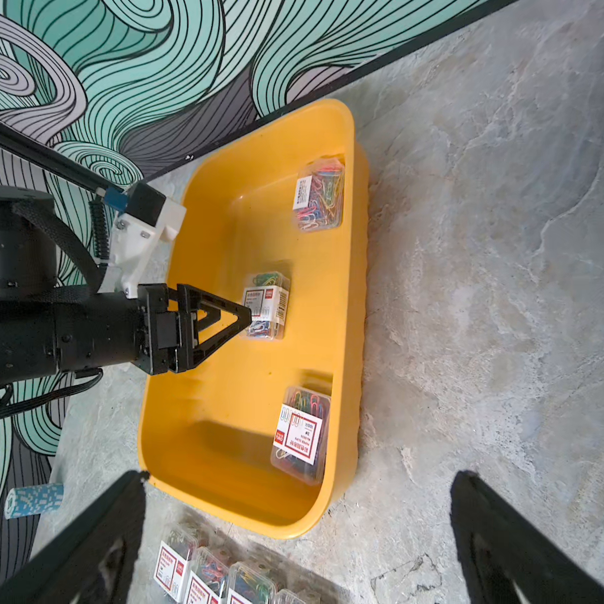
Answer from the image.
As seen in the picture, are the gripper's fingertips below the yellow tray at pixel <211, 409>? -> Yes.
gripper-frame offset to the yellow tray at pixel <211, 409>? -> Left 9.7cm, then down 19.9cm, then forward 23.9cm.
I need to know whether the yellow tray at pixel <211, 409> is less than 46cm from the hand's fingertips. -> Yes.
